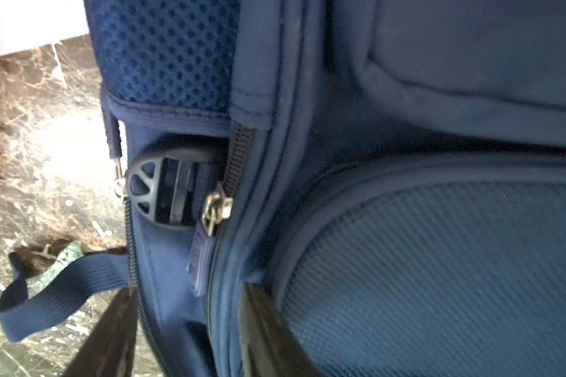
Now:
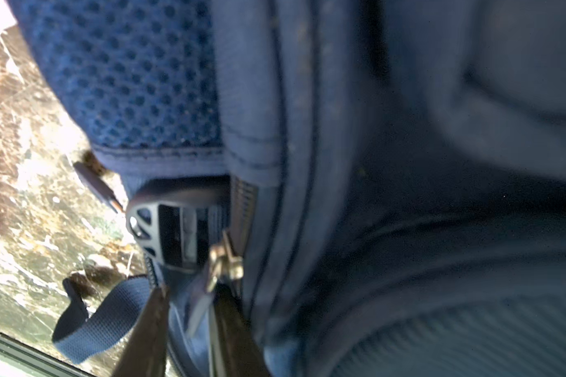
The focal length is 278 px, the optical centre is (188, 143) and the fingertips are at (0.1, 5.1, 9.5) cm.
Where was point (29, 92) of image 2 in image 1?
[69, 96]
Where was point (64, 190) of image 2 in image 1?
[81, 192]
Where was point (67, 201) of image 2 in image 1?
[81, 203]
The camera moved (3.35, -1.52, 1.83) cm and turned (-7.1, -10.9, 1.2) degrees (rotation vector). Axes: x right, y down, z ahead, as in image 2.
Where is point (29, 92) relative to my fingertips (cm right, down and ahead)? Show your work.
In image 1: (69, 96)
Lens distortion: small
Without the rotation = (69, 96) rotated by (7.1, 10.9, -1.2) degrees = (124, 65)
Shift in x = 124 - 29 = 95 px
Pixels from centre = 124 - 188 = -64 px
Depth = (focal length * move right - pixels from centre * move ahead) / shift = (278 * 3.35 - (-64) * 1.83) / 95 = (931.3 - (-117.12)) / 95 = 1048.42 / 95 = 11.0 cm
Right of the camera = (x - centre x) * depth / focal length = (29 - 188) * 11.0 / 278 = -6.3 cm
Down from the camera = (y - centre y) * depth / focal length = (92 - 143) * 11.0 / 278 = -2.0 cm
From the fingertips = (right, down, depth) - fingertips = (-6.3, -2.0, 11.0) - (0.1, 5.1, 9.5) = (-6.4, -7.1, 1.5) cm
Is that point where the fingertips would close? no
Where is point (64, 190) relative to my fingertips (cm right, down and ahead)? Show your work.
In image 1: (81, 192)
Lens distortion: small
Without the rotation = (81, 192) rotated by (7.1, 10.9, -1.2) degrees = (140, 157)
Shift in x = 140 - 64 = 76 px
Pixels from centre = 140 - 188 = -48 px
Depth = (focal length * move right - pixels from centre * move ahead) / shift = (278 * 3.35 - (-48) * 1.83) / 76 = (931.3 - (-87.84)) / 76 = 1019.14 / 76 = 13.4 cm
Right of the camera ~ -6.0 cm
Down from the camera ~ 2.1 cm
From the fingertips = (right, down, depth) - fingertips = (-6.0, 2.1, 13.4) - (0.1, 5.1, 9.5) = (-6.1, -3.0, 3.9) cm
Is that point where the fingertips would close? no
